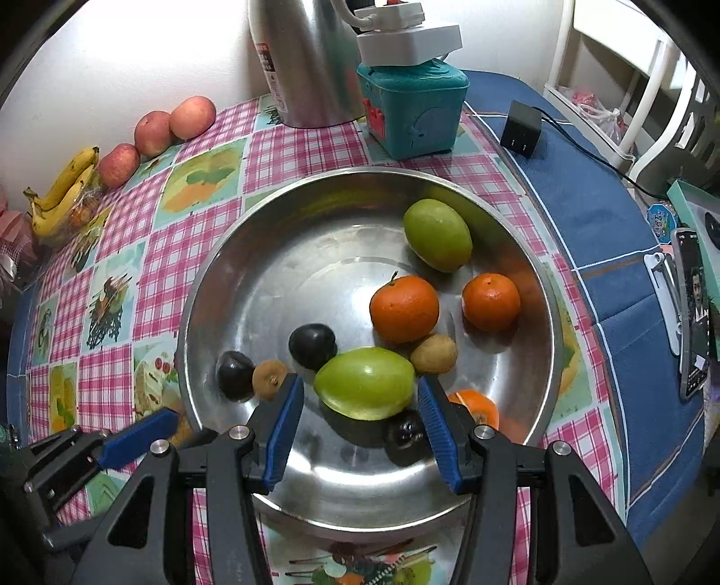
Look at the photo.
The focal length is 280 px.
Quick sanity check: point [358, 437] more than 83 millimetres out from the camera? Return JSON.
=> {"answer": true}
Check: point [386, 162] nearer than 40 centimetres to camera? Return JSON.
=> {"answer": true}
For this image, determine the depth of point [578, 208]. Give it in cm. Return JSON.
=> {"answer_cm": 19.1}
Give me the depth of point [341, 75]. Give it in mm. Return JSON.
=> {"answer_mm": 205}
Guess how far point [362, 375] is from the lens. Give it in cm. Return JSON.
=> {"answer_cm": 13.1}
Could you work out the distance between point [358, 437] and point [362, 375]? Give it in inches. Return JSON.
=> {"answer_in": 1.9}
